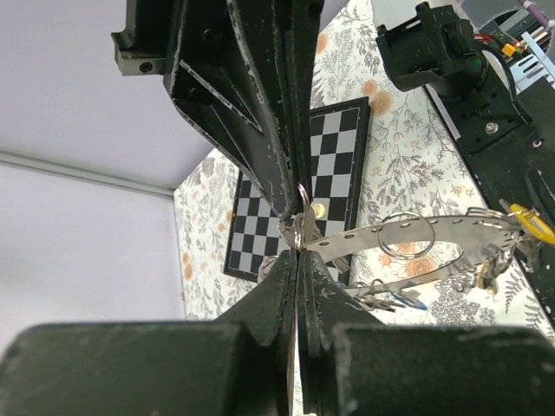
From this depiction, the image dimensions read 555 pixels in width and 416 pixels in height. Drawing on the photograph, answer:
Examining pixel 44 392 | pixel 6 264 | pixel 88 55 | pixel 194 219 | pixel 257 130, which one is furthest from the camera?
pixel 194 219

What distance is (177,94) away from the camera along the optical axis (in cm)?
17.2

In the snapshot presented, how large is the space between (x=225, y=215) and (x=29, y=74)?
44.1 cm

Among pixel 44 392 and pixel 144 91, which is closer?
pixel 44 392

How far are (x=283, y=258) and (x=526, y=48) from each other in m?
0.460

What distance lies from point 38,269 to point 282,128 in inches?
32.17

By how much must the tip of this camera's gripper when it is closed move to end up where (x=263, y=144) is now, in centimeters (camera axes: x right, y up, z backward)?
(-1.6, 4.7, -0.8)

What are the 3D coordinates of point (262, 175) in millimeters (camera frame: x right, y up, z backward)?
(-6, 14, -163)

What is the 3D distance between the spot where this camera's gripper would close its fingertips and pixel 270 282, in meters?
0.047

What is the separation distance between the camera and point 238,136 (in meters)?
0.170

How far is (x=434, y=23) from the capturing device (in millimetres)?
352

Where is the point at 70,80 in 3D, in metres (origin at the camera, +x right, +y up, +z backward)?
(-0.385, 0.239, -0.729)

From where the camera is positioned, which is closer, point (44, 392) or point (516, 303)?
point (44, 392)

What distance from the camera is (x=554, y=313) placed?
351mm

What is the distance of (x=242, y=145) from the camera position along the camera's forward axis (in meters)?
0.169

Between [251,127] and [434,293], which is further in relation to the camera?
[434,293]

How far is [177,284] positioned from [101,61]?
21.07 inches

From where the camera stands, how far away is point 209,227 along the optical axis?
0.889m

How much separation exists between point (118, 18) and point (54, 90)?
0.677ft

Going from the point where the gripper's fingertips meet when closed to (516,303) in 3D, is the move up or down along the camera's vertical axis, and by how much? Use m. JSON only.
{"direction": "down", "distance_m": 0.083}

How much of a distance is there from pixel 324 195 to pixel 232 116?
1.436ft

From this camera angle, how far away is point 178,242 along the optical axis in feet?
3.298

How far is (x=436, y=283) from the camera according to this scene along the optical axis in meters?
0.451

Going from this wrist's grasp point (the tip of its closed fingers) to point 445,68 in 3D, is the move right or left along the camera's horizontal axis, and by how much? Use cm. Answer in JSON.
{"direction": "right", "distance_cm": 16.2}

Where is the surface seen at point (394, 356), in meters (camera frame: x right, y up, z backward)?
(0.010, -0.013, -0.031)

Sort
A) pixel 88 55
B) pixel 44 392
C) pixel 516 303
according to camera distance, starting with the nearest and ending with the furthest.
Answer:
pixel 44 392, pixel 516 303, pixel 88 55

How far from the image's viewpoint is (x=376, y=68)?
23.07 inches
